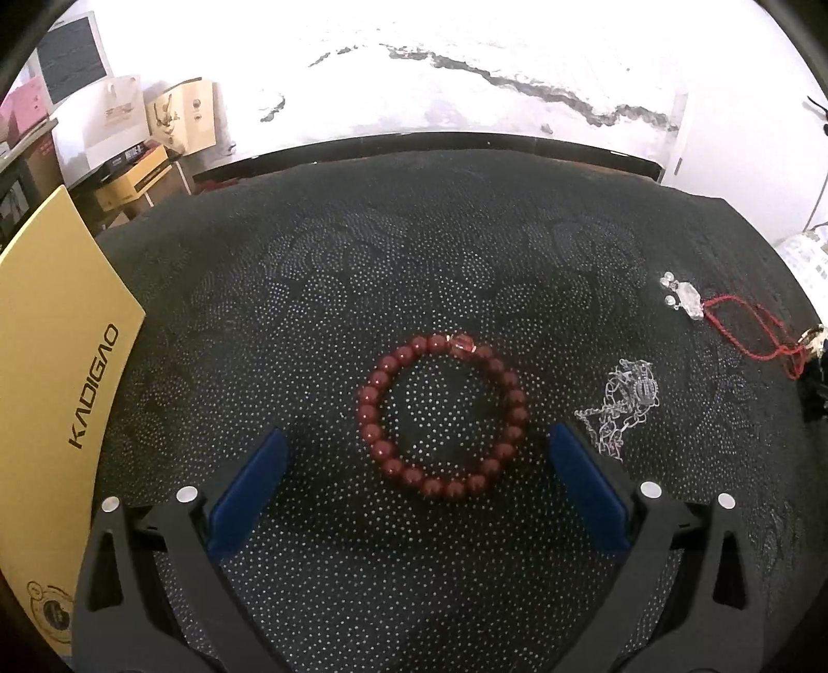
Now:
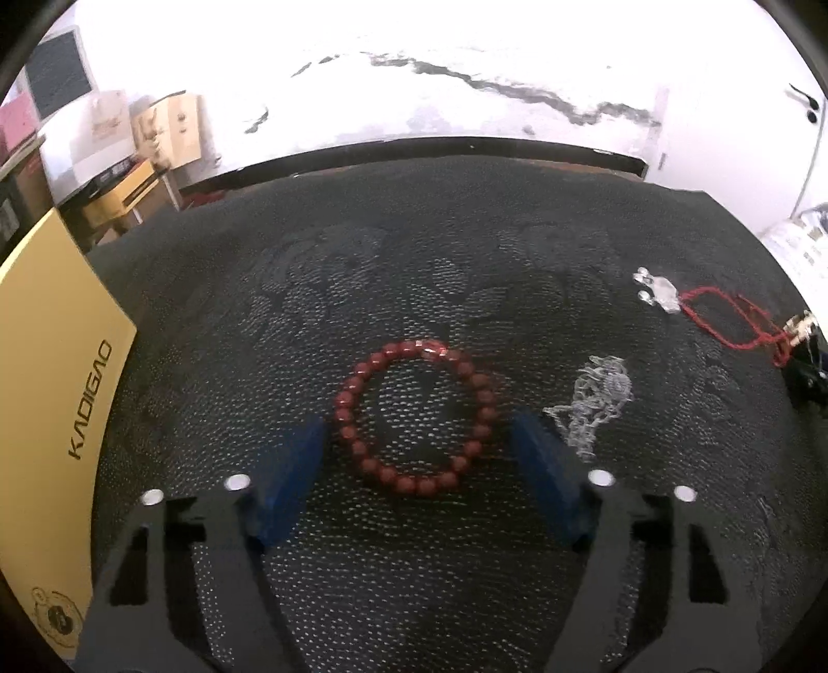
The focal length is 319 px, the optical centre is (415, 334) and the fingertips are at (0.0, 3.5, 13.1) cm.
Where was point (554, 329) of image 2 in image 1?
[584, 330]
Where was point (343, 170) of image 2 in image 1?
[358, 161]
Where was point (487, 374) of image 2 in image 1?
[518, 374]
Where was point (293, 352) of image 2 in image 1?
[313, 342]
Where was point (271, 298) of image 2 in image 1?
[290, 285]
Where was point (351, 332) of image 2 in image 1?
[375, 324]
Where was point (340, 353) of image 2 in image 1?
[364, 345]
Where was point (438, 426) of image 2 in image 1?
[467, 426]
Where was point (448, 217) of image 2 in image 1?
[473, 210]
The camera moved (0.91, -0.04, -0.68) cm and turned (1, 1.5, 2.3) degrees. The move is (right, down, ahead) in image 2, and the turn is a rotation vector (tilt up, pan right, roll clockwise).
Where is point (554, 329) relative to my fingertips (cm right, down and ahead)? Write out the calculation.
Match in image 1: (584, 330)
Lens distortion: too large to triangulate
Depth ≈ 14.9 cm
Right of the camera ≈ 7.0 cm
Down from the camera ≈ -0.3 cm
From the fingertips = (right, down, depth) - fingertips = (7.0, -0.3, 14.9) - (0.0, 3.5, 13.1) = (7.0, -3.8, 1.8) cm
Between the fingers? no
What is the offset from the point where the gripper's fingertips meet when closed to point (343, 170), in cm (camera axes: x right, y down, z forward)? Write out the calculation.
Match in image 1: (358, 161)
Lens distortion: too large to triangulate
Depth ≈ 27.3 cm
Right of the camera ≈ -7.0 cm
Down from the camera ≈ -15.8 cm
From the fingertips = (right, down, depth) - fingertips = (-7.0, -15.8, 27.3) - (0.0, 3.5, 13.1) = (-7.0, -19.3, 14.2) cm
Between the fingers? no
